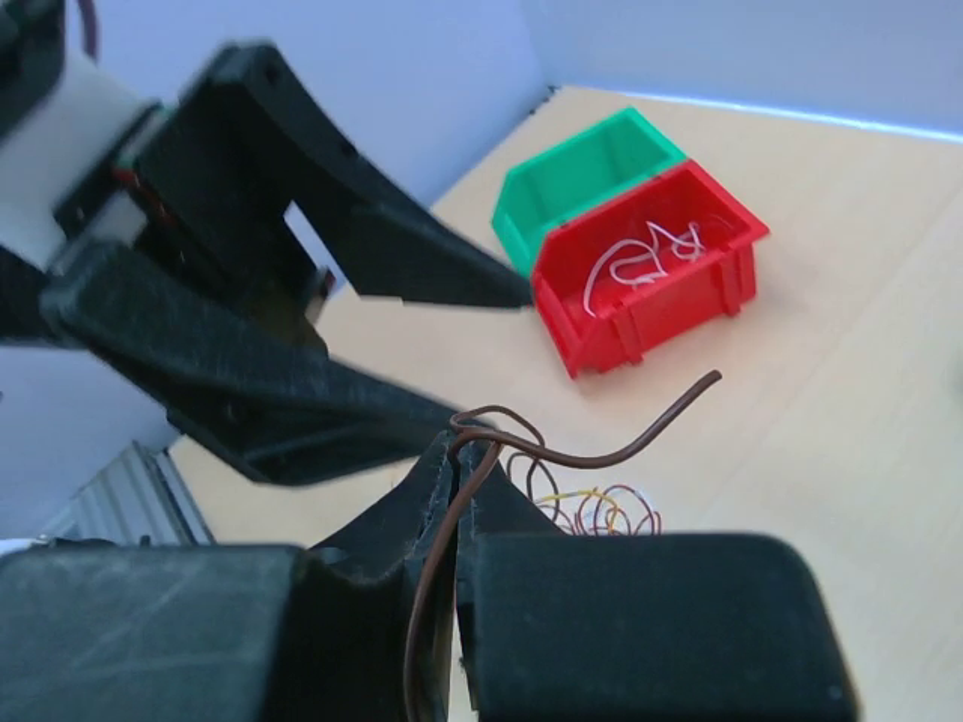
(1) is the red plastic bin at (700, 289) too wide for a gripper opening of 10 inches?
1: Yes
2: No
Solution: 2
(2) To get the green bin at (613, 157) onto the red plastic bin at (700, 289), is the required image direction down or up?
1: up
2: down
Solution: 2
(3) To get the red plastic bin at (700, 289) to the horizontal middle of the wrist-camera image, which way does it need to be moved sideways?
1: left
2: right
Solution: 1
